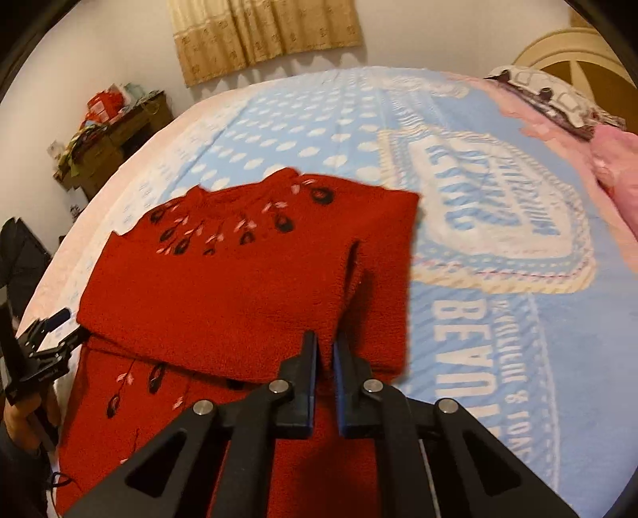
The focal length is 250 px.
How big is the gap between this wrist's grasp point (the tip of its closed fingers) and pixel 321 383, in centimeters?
2.5

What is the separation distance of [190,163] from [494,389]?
0.559m

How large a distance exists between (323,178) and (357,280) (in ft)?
0.490

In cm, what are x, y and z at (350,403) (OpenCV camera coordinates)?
(1.0, 4.2, 7.3)

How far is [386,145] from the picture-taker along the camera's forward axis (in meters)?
0.306

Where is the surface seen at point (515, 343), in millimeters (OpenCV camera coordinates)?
(142, 50, 132)

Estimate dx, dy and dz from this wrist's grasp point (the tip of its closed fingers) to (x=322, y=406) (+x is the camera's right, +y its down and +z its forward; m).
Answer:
(0.000, 0.039, -0.002)

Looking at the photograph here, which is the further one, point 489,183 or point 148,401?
point 489,183

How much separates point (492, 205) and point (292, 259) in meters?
0.224

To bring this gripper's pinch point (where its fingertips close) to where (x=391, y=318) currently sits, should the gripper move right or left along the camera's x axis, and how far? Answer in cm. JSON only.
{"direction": "right", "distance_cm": 4.3}

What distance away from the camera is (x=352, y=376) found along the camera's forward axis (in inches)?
3.38

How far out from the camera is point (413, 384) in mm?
136

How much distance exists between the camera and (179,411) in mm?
138

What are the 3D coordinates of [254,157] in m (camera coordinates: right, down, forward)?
(-0.107, -0.191, 0.355)

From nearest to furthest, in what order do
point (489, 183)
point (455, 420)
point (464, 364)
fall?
point (455, 420) < point (464, 364) < point (489, 183)

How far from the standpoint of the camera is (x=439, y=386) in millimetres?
131

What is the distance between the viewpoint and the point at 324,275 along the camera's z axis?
175 mm

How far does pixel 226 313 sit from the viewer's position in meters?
0.173

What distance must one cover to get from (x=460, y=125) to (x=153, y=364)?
0.553 meters

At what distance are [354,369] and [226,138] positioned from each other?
21.29 inches

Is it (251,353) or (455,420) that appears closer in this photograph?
(455,420)

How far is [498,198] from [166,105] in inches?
102.16

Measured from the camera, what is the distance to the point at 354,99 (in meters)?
0.458

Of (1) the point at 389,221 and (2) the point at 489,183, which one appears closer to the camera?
(1) the point at 389,221

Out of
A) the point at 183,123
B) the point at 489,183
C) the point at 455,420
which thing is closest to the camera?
the point at 455,420

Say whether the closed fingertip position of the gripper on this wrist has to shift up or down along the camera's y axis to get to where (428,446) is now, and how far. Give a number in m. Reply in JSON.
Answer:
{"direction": "down", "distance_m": 0.019}

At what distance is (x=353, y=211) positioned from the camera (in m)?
0.222
